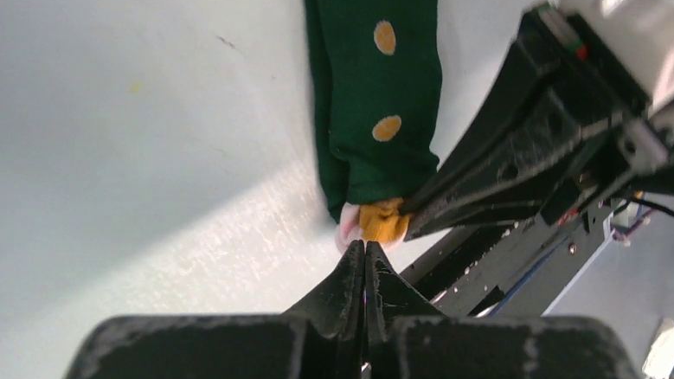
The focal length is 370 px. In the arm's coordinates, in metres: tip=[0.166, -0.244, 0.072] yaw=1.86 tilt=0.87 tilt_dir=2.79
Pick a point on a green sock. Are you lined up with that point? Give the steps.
Green sock: at (375, 65)
Where the gripper would land if lowered vertically: (296, 214)
Error right in the image ≈ 0.044 m
Error up in the image ≈ 0.079 m
Image right, in the arm's axes = (cos(yaw), sin(yaw)) = (cos(1.86), sin(1.86)) = (-0.285, 0.958)
Image up, in the arm's axes = (-sin(yaw), cos(yaw)) = (-0.958, -0.285)
Move = error right * image right + error up * image up = 0.044 * (-0.285, 0.958) + 0.079 * (-0.958, -0.285) = (-0.088, 0.020) m
Target = tip + move = (0.166, -0.244) + (-0.088, 0.020) = (0.078, -0.224) m
Length of the move = sqrt((-0.088)^2 + 0.020^2) = 0.090 m
Lined up (within 0.02 m)? 0.090 >= 0.02, so no
